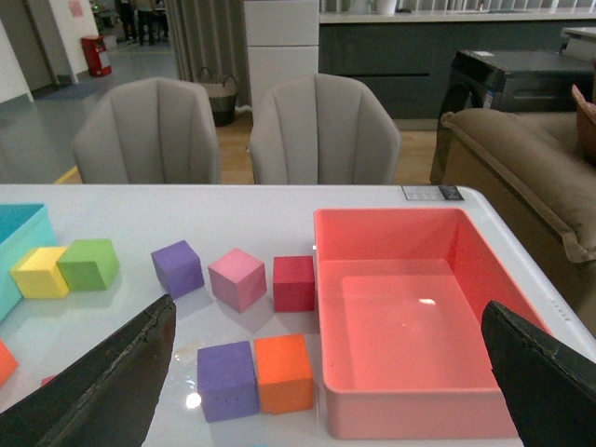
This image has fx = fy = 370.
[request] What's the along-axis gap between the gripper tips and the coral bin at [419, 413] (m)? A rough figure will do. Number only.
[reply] 0.15
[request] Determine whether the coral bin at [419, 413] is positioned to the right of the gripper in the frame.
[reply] Yes
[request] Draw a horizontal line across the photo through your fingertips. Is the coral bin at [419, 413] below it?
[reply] Yes
